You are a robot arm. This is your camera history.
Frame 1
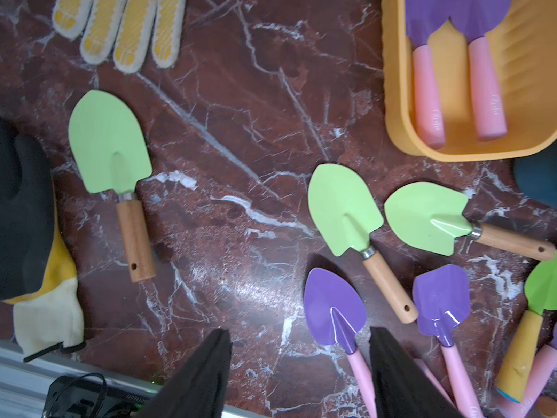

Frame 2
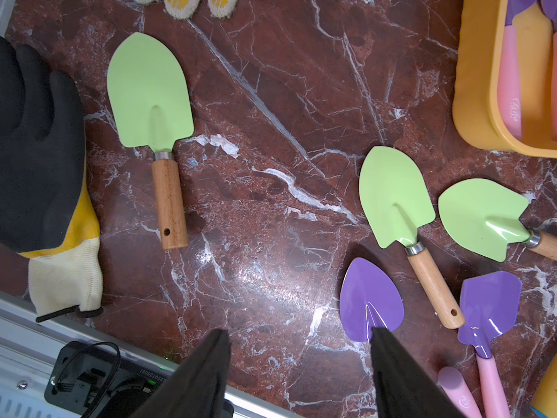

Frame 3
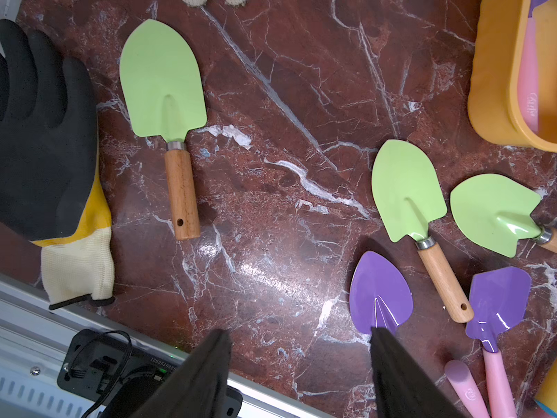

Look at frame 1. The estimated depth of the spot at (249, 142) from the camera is 26.7 cm.
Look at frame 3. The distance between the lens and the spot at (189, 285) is 27.1 cm.
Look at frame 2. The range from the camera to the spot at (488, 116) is 17.4 cm.
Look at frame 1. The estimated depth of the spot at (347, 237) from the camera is 26.8 cm.
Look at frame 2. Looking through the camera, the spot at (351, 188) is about 24.6 cm away.
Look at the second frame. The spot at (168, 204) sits 22.8 cm from the camera.
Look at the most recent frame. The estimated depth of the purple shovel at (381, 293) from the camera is 25.2 cm.
